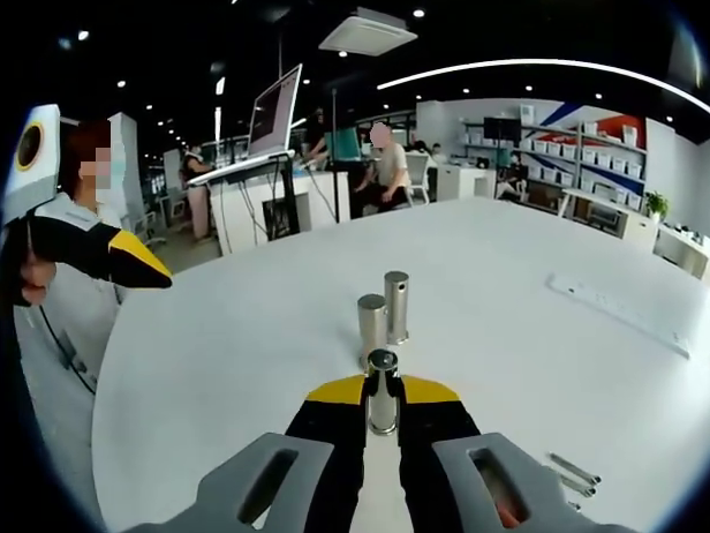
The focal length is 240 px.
For this image, determine the depth of the spot at pixel 281,159. Answer in meters. Digits only.
Answer:
0.509
For this image, determine the depth of the spot at pixel 474,142. Answer in meters. Digits only.
Answer:
4.653
For this image, determine the depth of the spot at pixel 341,186. Answer in meters. Digits only.
Answer:
2.124
For this image, determine the depth of the spot at pixel 463,378. Answer in meters. Digits only.
Answer:
0.165
